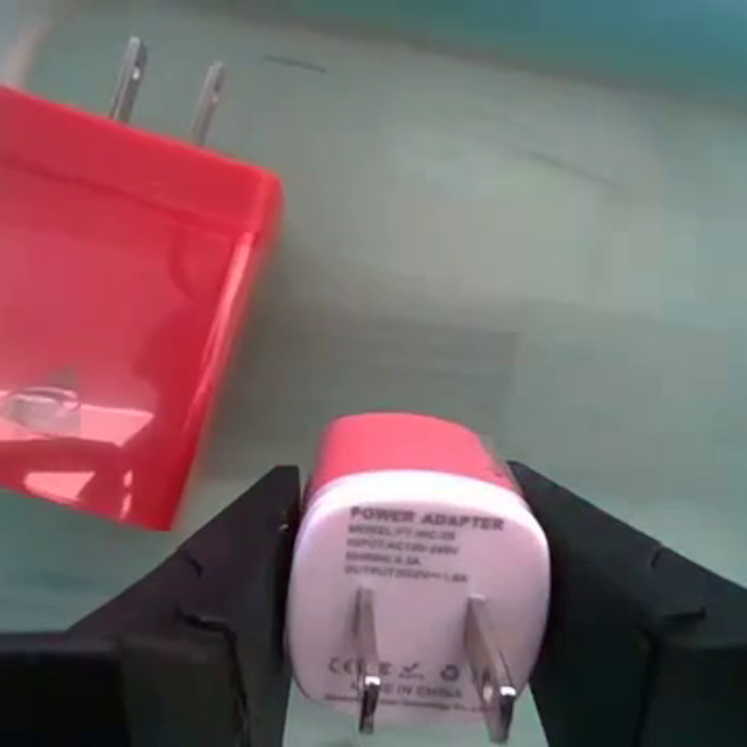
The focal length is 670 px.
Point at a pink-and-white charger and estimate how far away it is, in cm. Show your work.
Location: (418, 569)
Opposite edges: (292, 564), (550, 590)
Size in pixels = √((550 - 292)² + (590 - 564)²) = 259 px
Real size ≈ 3.0 cm
Depth = focal length · real size / size in pixels = 670 · 3.0 / 259 = 7.8 cm
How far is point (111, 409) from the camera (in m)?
0.10
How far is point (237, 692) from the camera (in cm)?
6.3
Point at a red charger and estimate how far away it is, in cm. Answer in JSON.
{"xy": [77, 308], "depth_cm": 9.6}
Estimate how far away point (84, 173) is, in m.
0.10
